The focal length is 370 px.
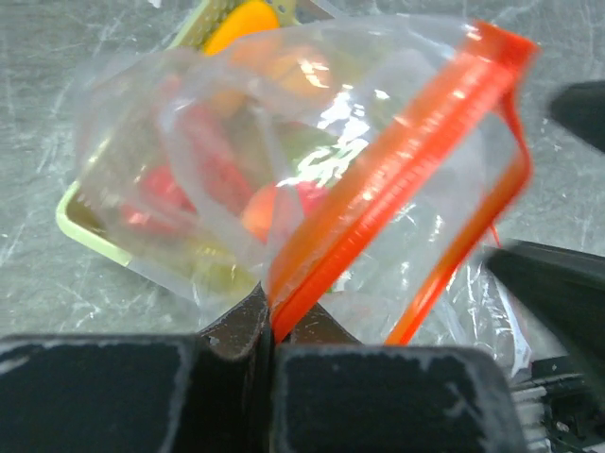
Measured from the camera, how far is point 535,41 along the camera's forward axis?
0.52 metres

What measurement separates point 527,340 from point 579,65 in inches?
16.13

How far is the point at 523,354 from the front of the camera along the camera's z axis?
1.392 ft

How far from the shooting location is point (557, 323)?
0.328ft

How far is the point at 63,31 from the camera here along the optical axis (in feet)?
1.18

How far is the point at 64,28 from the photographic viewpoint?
35.9 cm

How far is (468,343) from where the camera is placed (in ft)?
1.41

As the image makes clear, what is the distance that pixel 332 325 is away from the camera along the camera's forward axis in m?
0.09

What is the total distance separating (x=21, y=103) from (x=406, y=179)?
1.361ft

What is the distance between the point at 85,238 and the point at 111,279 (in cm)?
9.0

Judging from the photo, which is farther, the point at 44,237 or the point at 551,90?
the point at 551,90

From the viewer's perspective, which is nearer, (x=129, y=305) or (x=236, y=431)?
(x=236, y=431)

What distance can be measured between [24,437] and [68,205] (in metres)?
0.29

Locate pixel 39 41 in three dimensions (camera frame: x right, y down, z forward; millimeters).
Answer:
(-252, -181, 352)

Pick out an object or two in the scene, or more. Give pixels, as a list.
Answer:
- orange zipper strip [397,170]
- bag [236,142]

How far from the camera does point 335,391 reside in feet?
0.10

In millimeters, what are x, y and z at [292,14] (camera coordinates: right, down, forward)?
(-9, -215, 368)

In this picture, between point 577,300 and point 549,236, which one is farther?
point 549,236
